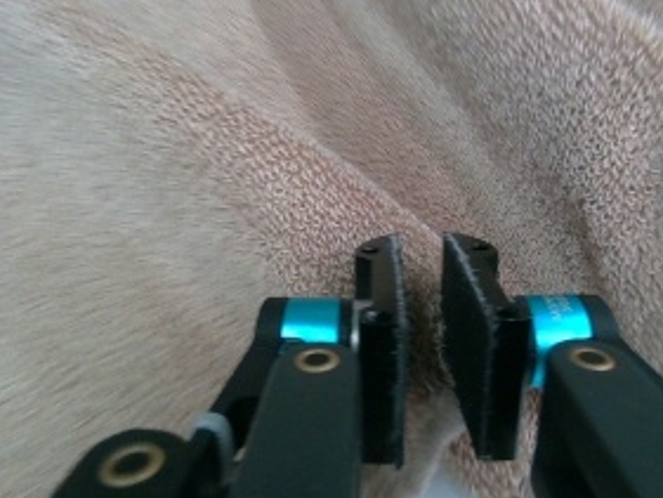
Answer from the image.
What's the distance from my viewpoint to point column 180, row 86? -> It's roughly 0.162 meters from the lens.
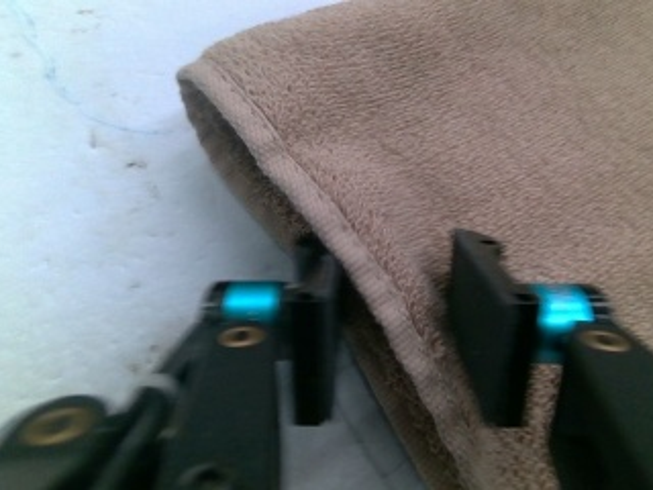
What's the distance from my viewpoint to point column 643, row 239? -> It's roughly 0.116 meters from the lens.
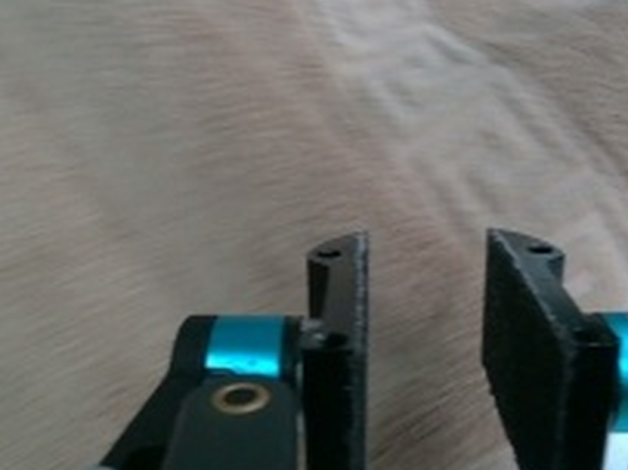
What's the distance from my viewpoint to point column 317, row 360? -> It's roughly 0.079 meters from the lens.
